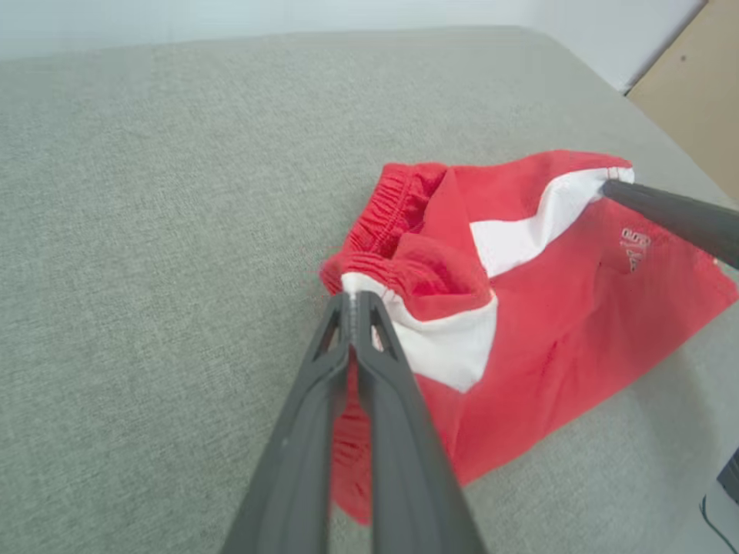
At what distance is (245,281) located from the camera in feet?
0.618

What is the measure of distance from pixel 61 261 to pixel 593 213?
318mm

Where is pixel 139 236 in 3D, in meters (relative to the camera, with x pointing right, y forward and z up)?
(-0.118, 0.185, 0.021)

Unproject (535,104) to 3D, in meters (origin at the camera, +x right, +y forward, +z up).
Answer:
(0.157, 0.368, 0.164)

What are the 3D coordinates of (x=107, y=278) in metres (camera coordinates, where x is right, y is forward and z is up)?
(-0.124, 0.169, -0.001)

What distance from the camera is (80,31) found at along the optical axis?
1.205 ft

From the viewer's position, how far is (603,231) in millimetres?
277

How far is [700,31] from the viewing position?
38.87 inches

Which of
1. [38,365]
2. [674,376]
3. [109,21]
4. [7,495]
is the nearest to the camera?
[7,495]

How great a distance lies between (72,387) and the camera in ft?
0.469

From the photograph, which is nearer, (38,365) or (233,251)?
(38,365)

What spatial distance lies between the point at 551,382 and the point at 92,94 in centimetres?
33.7

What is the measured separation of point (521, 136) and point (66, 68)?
13.66 inches

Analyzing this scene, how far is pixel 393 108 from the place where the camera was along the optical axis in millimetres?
301

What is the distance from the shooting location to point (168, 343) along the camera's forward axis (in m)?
0.163

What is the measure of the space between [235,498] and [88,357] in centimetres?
8.7

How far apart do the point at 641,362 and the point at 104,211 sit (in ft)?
1.112

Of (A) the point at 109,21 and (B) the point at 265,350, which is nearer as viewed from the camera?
(B) the point at 265,350

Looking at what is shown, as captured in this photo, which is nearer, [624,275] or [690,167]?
[624,275]

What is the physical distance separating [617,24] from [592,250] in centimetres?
92.7

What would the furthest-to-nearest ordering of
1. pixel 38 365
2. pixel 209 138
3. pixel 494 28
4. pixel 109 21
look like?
1. pixel 494 28
2. pixel 109 21
3. pixel 209 138
4. pixel 38 365

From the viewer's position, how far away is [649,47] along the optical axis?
1.028m

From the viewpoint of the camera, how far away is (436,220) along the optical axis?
0.660 feet
